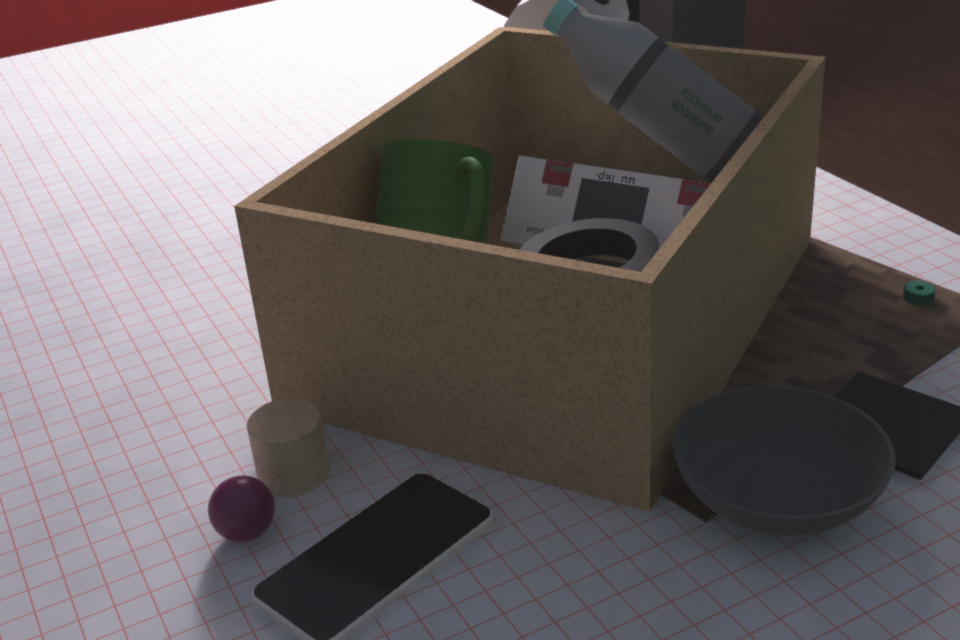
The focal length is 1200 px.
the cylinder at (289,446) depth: 794 millimetres.
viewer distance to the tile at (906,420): 830 millimetres.
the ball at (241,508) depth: 755 millimetres.
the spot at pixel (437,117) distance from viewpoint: 1020 millimetres.
